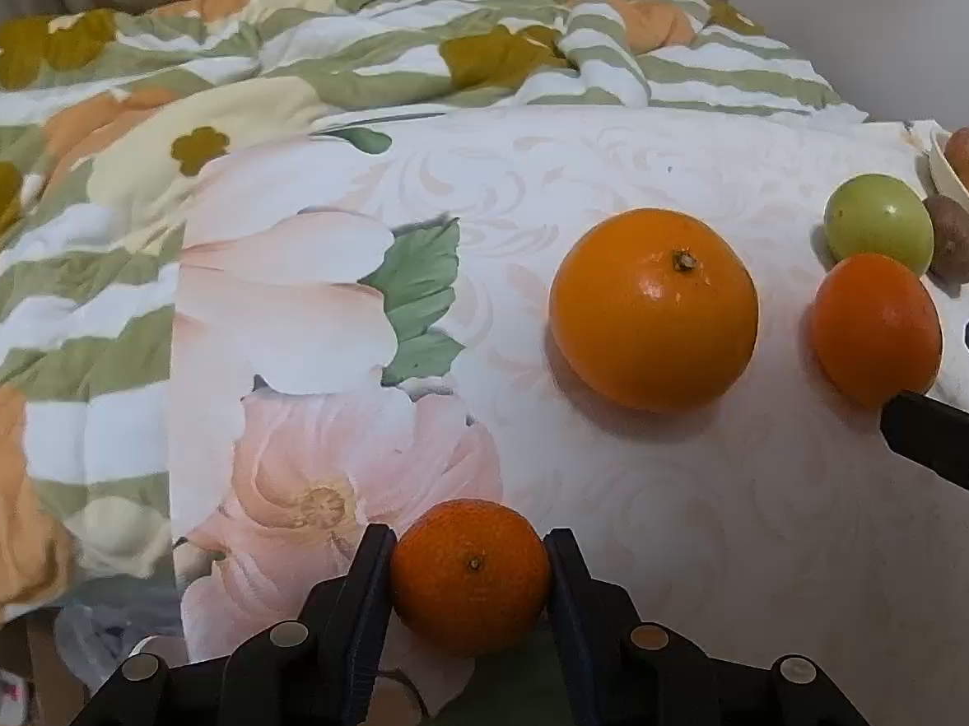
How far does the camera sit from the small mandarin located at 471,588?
95 millimeters

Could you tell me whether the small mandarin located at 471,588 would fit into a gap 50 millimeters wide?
yes

